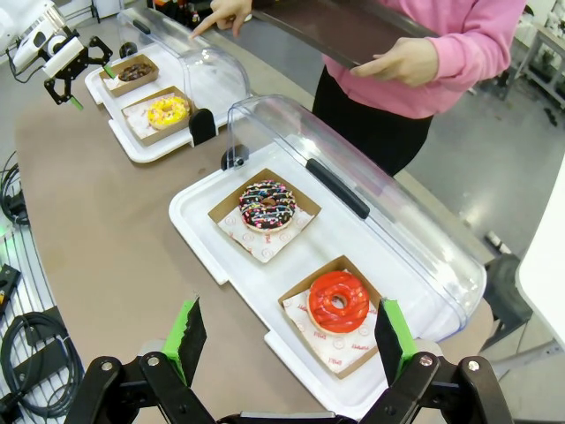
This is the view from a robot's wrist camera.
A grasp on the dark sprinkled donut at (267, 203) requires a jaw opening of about 3.6 inches.
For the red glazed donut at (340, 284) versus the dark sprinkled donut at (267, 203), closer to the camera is the red glazed donut.
